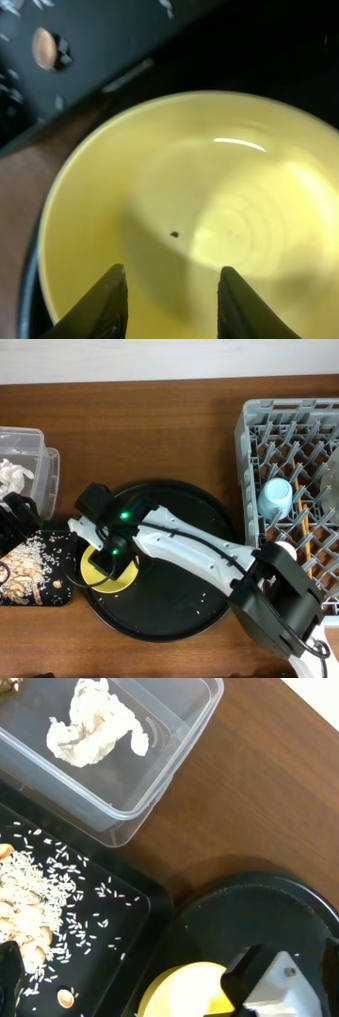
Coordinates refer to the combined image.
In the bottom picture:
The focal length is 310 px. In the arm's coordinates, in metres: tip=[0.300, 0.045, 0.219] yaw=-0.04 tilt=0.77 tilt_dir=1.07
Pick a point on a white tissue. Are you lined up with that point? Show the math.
White tissue: pixel (93, 725)
Where the gripper would land if lowered straight down: (79, 927)
Error right in the picture: about -0.007 m (measured parallel to the ground, though from here the point appears right of the landing spot)
Error up in the picture: about 0.191 m
Picture right, in the arm's axes = (cos(yaw), sin(yaw)) = (cos(-0.04), sin(-0.04)) = (0.999, -0.040)
Picture up, in the arm's axes = (-sin(yaw), cos(yaw)) = (0.040, 0.999)
Move = error right * picture right + error up * picture up = -0.007 * (0.999, -0.040) + 0.191 * (0.040, 0.999) = (0.001, 0.191) m
Target = tip + move = (0.300, 0.045) + (0.001, 0.191) = (0.301, 0.236) m
Distance to move = sqrt(0.001^2 + 0.191^2) = 0.191 m
Lined up (within 0.02 m)? 0.191 >= 0.02, so no
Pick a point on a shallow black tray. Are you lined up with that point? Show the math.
Shallow black tray: pixel (126, 890)
Where the gripper would land if lowered straight down: (79, 927)
Error right in the picture: about 0.046 m
Error up in the picture: about 0.038 m
Picture right, in the arm's axes = (cos(yaw), sin(yaw)) = (cos(-0.04), sin(-0.04)) = (0.999, -0.040)
Picture up, in the arm's axes = (-sin(yaw), cos(yaw)) = (0.040, 0.999)
Move = error right * picture right + error up * picture up = 0.046 * (0.999, -0.040) + 0.038 * (0.040, 0.999) = (0.047, 0.036) m
Target = tip + move = (0.300, 0.045) + (0.047, 0.036) = (0.347, 0.081) m
Distance to move = sqrt(0.047^2 + 0.036^2) = 0.059 m
Lined up (within 0.02 m)? 0.059 >= 0.02, so no
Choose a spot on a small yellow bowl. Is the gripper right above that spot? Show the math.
Small yellow bowl: pixel (183, 989)
Where the gripper would land if lowered straight down: (79, 927)
Error right in the picture: about 0.095 m
Error up in the picture: about -0.056 m
Picture right, in the arm's axes = (cos(yaw), sin(yaw)) = (cos(-0.04), sin(-0.04)) = (0.999, -0.040)
Picture up, in the arm's axes = (-sin(yaw), cos(yaw)) = (0.040, 0.999)
Move = error right * picture right + error up * picture up = 0.095 * (0.999, -0.040) + (-0.056) * (0.040, 0.999) = (0.093, -0.060) m
Target = tip + move = (0.300, 0.045) + (0.093, -0.060) = (0.393, -0.015) m
Distance to move = sqrt(0.093^2 + (-0.060)^2) = 0.111 m
Lined up (within 0.02 m)? 0.111 >= 0.02, so no
